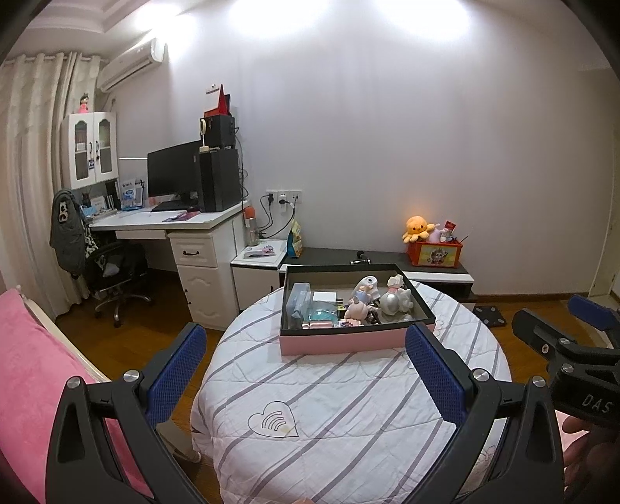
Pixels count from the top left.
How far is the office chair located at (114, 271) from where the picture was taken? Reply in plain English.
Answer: It's 130 centimetres away.
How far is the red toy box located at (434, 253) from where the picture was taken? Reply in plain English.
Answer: It's 134 centimetres away.
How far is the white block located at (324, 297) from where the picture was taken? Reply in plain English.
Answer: It's 51 centimetres away.
